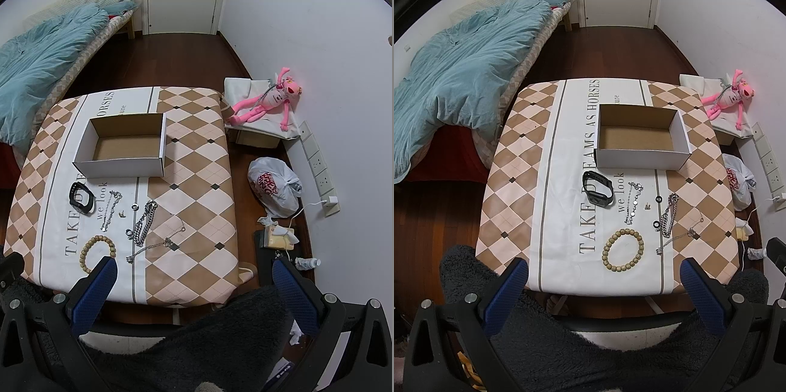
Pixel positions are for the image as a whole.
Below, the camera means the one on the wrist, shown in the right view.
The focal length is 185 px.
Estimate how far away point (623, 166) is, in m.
0.363
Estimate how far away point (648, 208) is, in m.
0.351
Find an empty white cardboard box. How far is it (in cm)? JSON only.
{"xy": [642, 137], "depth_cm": 39.9}
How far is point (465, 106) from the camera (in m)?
0.340
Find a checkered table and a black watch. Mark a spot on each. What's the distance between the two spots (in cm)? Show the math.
Checkered table: at (511, 187), depth ~ 36.5 cm
Black watch: at (599, 193), depth ~ 32.7 cm
Offset across the image ~ 19.2 cm
Depth offset = 36.5 - 32.7 = 3.8 cm
Straight-line distance = sqrt(offset across the image**2 + depth offset**2) = sqrt(19.2**2 + 3.8**2) = 19.6 cm
